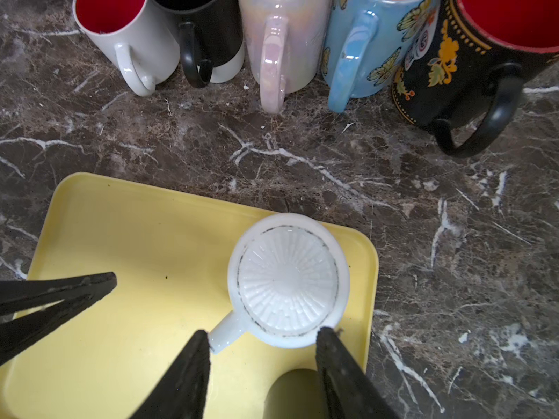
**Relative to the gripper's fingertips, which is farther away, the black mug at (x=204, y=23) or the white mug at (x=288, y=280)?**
black mug

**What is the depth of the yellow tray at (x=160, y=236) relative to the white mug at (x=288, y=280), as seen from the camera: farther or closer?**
farther

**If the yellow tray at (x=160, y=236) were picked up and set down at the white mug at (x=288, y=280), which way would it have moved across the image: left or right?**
right

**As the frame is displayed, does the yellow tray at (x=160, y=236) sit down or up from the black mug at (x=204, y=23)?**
down

